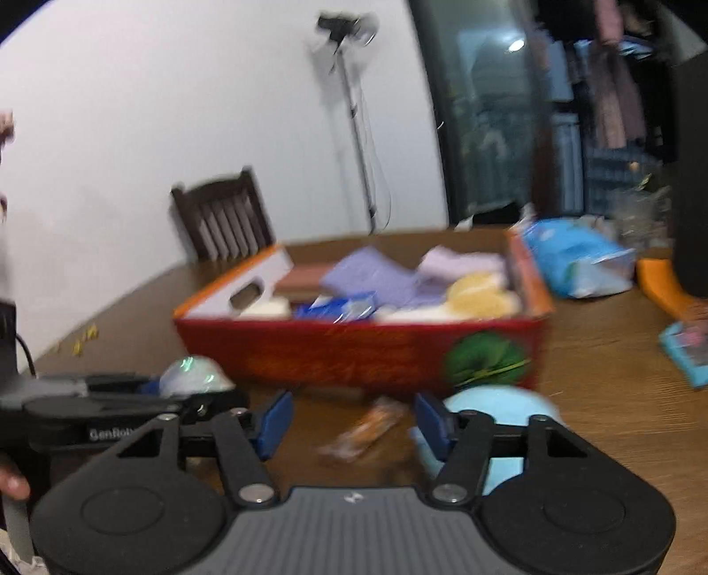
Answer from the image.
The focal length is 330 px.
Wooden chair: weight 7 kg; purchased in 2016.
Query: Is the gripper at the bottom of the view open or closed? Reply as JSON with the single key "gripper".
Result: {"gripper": "open"}
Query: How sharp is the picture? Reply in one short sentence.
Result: The picture is somewhat soft and blurry, especially in the background.
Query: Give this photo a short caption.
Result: Robot gripper at a cluttered wooden table
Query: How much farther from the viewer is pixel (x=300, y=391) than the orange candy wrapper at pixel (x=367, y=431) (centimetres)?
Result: 5.9 cm
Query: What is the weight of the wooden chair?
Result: 7 kg
